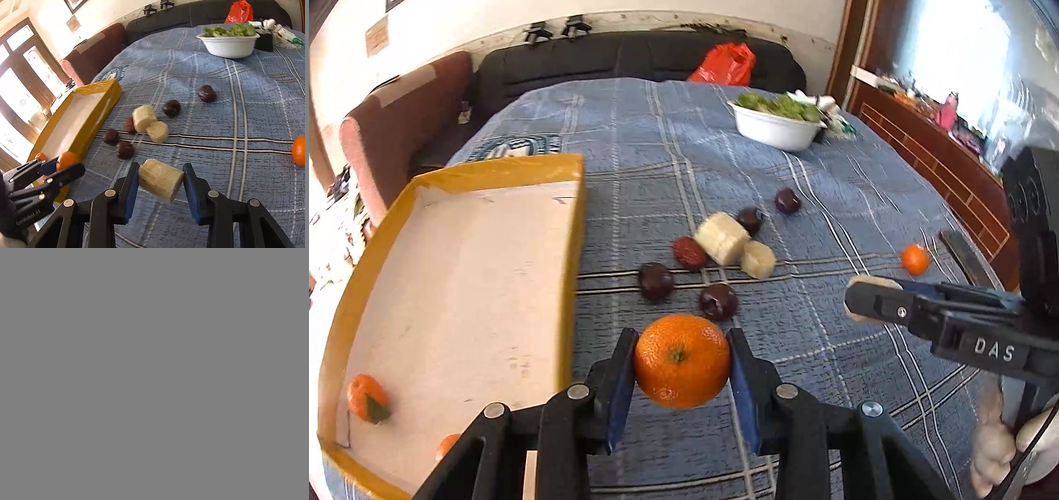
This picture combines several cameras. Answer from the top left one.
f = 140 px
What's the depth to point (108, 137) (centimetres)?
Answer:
23.7
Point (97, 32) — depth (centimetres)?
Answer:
184.3
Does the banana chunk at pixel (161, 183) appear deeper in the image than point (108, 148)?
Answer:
no
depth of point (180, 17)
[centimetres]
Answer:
112.3
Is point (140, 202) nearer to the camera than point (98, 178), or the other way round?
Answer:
point (140, 202)
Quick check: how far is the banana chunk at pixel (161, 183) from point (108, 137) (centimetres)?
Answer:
16.0
